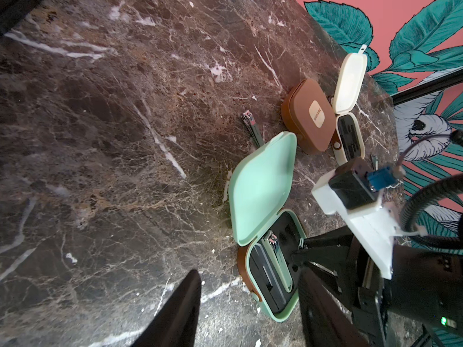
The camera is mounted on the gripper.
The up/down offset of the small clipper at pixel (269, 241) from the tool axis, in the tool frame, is 10.4 centimetres down.
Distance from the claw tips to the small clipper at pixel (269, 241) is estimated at 16.2 centimetres.
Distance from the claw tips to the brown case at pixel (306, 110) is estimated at 28.8 centimetres.
